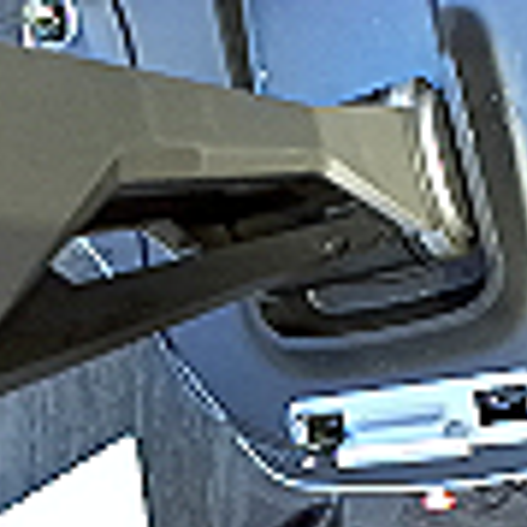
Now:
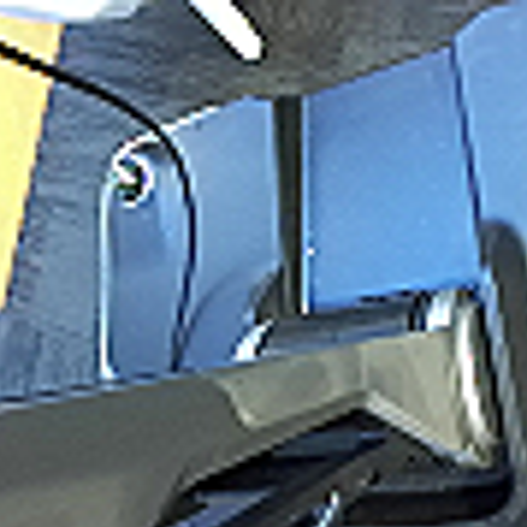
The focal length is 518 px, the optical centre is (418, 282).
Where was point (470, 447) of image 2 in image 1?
[440, 229]
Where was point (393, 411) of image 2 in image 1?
[354, 181]
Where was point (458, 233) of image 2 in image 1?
[416, 31]
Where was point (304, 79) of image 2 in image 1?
out of view
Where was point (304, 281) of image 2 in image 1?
hidden
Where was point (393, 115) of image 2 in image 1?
out of view
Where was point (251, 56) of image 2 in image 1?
out of view
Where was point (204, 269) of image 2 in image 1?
hidden
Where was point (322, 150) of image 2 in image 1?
out of view
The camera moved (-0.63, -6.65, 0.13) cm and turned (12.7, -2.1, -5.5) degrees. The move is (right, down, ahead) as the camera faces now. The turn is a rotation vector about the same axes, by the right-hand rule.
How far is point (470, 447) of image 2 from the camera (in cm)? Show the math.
Match in image 1: (440, 229)
Lens distortion: small
With the camera's turn undone = (440, 229) rotated by (-12.7, 2.1, 5.5) degrees = (459, 347)
Disparity in y = 347 - 447 = -100 px
Pixels from centre = 347 - 282 = 65 px
Depth = (focal length · move down - pixels from centre · move ahead) / disparity = (518 · (-6.65) - 65 · 0.13) / (-100) = (-3444.7 - 8.45) / (-100) = -3453.15 / (-100) = 34.5 cm
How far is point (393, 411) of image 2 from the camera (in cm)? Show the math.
Match in image 1: (354, 181)
Lens distortion: small
With the camera's turn undone = (354, 181) rotated by (-12.7, 2.1, 5.5) degrees = (379, 292)
Disparity in y = 292 - 411 = -119 px
Pixels from centre = 292 - 282 = 10 px
Depth = (focal length · move down - pixels from centre · move ahead) / disparity = (518 · (-6.65) - 10 · 0.13) / (-119) = (-3444.7 - 1.3) / (-119) = -3446 / (-119) = 29.0 cm
